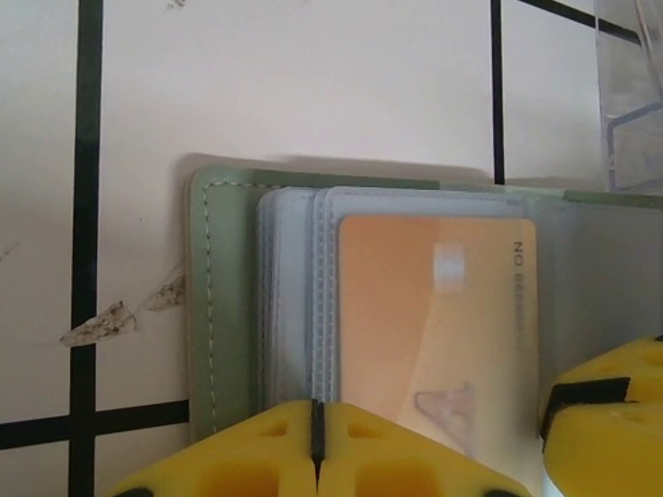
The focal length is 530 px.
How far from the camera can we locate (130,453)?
0.089 m

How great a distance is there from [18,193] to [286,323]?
0.048 meters

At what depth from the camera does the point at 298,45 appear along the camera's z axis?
0.108 metres

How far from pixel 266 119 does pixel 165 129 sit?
2.0 cm

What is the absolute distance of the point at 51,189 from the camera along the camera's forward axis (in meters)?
0.083

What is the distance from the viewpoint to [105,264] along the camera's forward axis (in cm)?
8.7

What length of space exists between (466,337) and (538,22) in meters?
0.095

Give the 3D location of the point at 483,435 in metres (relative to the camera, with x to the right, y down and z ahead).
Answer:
(0.032, 0.040, 0.115)

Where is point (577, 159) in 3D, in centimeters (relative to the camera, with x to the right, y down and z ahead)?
(7.2, -2.6, 15.7)

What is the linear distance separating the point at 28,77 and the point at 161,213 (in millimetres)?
30

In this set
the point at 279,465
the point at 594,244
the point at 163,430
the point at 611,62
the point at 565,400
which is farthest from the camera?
the point at 611,62

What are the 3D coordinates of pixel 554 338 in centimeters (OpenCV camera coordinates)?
(5.5, 2.2, 13.3)

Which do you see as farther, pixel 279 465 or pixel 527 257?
pixel 527 257

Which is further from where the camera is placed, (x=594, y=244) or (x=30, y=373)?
(x=594, y=244)

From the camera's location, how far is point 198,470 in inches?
2.72

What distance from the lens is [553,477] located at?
0.359 feet

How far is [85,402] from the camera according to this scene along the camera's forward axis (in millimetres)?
85

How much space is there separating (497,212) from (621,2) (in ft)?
0.340

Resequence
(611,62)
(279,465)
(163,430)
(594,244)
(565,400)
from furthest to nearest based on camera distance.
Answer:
(611,62), (594,244), (565,400), (163,430), (279,465)

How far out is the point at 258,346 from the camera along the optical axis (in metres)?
0.097

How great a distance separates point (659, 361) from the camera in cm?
12.8

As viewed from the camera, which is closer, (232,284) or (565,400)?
(232,284)

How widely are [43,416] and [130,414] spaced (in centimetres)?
1.3
